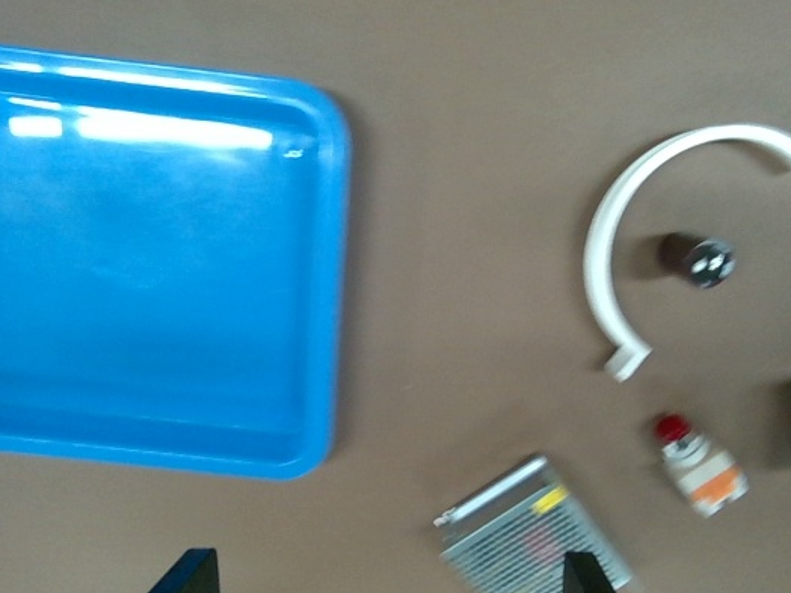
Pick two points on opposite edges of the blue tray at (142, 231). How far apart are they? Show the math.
Physical span: about 26.2 cm
Opposite edges: (122, 462), (147, 66)
Apparent span = sqrt((147 - 122)^2 + (462 - 66)^2) = 397 px
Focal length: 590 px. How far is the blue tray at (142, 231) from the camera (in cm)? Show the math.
Depth = focal length * physical span / apparent span = 590 * 26.2 / 397 = 38.9 cm
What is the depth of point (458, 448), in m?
0.447
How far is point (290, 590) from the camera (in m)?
0.490
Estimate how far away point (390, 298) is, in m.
0.408
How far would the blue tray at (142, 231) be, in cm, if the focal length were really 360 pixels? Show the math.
Depth = focal length * physical span / apparent span = 360 * 26.2 / 397 = 23.8 cm
